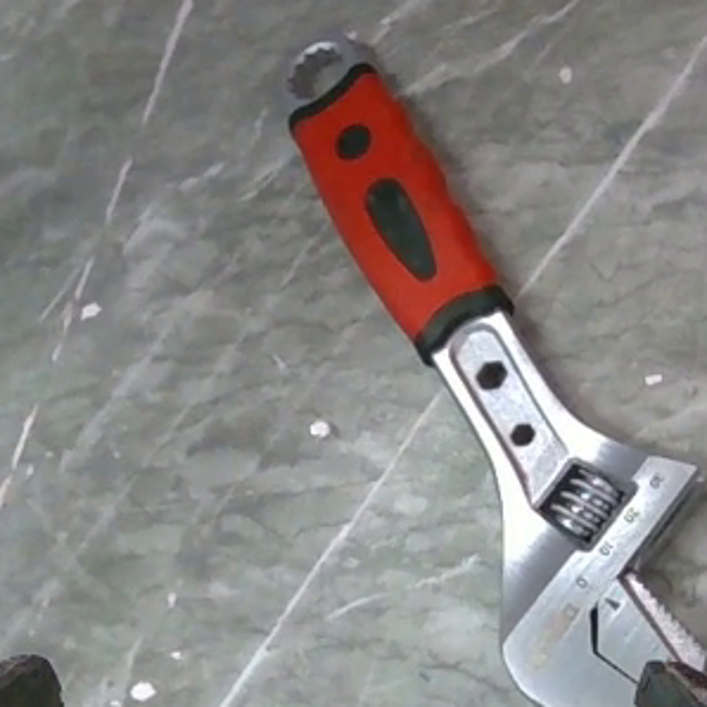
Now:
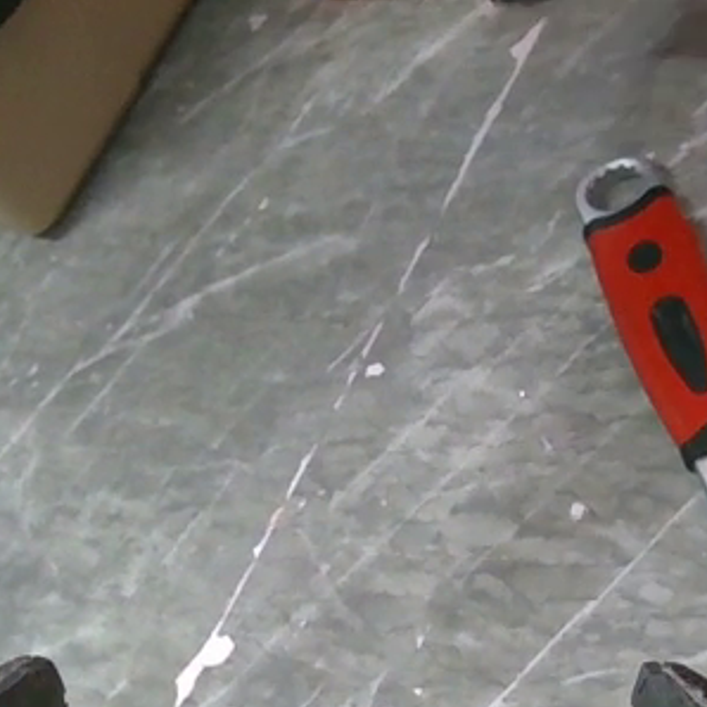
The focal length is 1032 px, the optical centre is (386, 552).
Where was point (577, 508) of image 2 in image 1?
[319, 427]
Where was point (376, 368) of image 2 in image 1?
[91, 309]
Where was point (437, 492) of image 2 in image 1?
[172, 433]
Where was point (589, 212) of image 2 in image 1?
[293, 103]
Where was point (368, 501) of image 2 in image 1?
[101, 456]
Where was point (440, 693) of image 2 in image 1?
[200, 653]
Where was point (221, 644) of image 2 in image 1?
out of view
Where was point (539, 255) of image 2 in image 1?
[249, 158]
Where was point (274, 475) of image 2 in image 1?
out of view
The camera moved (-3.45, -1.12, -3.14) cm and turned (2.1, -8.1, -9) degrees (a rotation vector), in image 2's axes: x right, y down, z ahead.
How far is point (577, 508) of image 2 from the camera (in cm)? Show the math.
Match in image 1: (319, 427)
Lens distortion: small
Corrected for the turn = (319, 427) rotated by (-2.1, 8.1, 9) degrees = (482, 467)
Shift in x = 482 - 577 = -95 px
Pixels from centre = 482 - 386 = 96 px
Depth = (focal length · move right - pixels from centre · move ahead) / shift = (1032 · (-3.45) - 96 · (-3.14)) / (-95) = (-3560.4 - (-301.44)) / (-95) = -3258.96 / (-95) = 34.3 cm
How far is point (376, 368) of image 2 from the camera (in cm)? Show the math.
Match in image 1: (91, 309)
Lens distortion: small
Corrected for the turn = (91, 309) rotated by (-2.1, 8.1, 9) degrees = (282, 324)
Shift in x = 282 - 376 = -94 px
Pixels from centre = 282 - 386 = -104 px
Depth = (focal length · move right - pixels from centre · move ahead) / shift = (1032 · (-3.45) - (-104) · (-3.14)) / (-94) = (-3560.4 - 326.56) / (-94) = -3886.96 / (-94) = 41.4 cm
